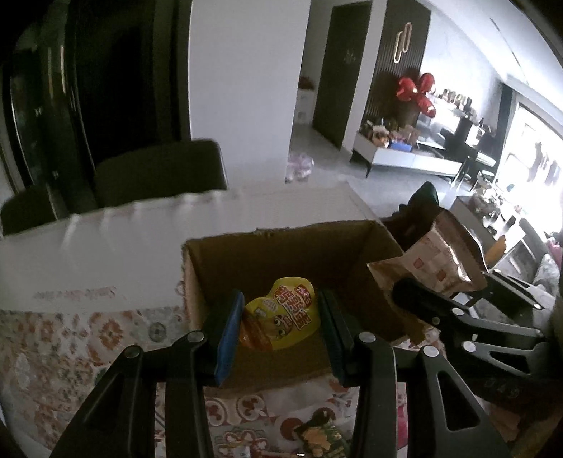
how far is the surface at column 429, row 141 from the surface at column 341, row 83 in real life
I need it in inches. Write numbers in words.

Fifty-five inches

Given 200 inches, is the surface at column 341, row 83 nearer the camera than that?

Yes

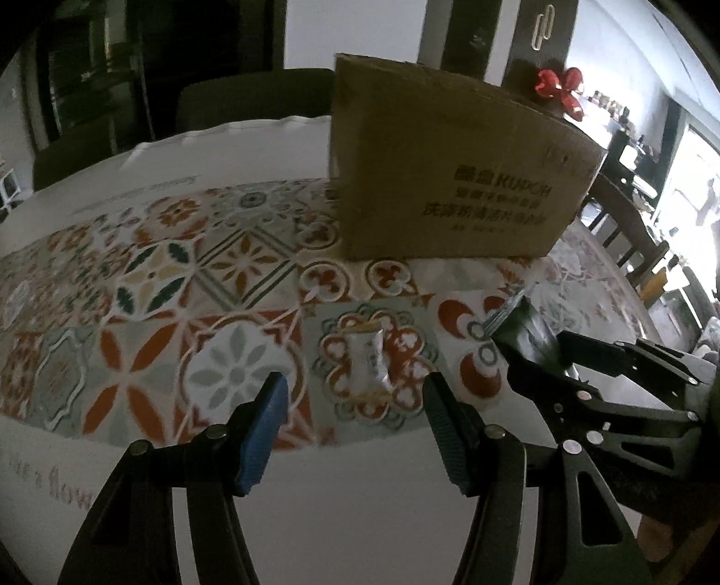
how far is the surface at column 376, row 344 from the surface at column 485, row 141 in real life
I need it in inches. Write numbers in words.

Six inches

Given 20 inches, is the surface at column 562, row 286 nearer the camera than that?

Yes

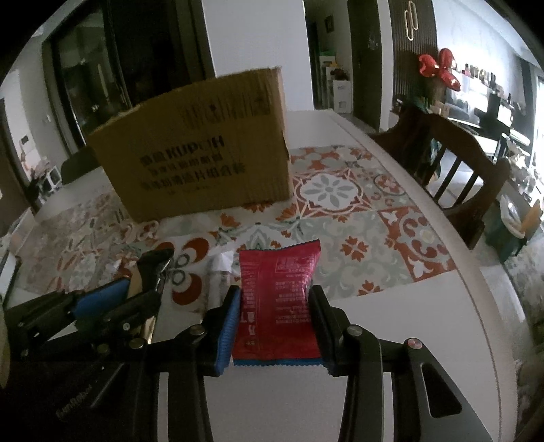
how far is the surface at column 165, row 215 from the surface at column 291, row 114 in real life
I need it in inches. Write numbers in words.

Eighteen inches

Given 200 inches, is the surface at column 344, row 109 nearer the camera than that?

Yes

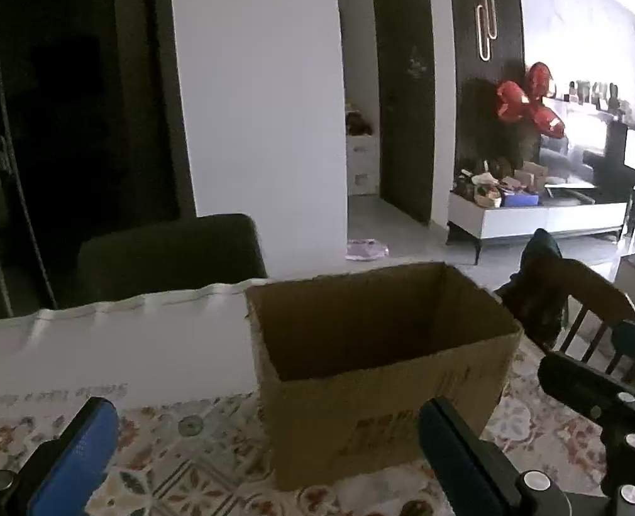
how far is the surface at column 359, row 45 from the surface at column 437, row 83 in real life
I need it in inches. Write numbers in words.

Fifty-five inches

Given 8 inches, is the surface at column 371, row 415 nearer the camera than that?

No

